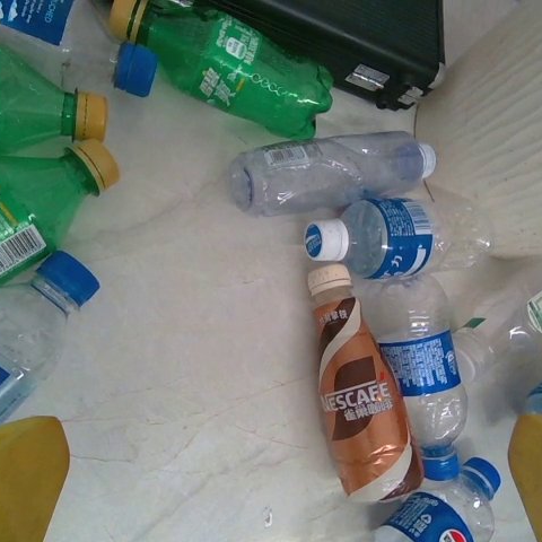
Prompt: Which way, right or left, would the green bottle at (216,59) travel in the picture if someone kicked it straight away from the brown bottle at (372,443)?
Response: left

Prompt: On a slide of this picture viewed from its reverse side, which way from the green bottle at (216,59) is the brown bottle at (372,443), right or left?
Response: left

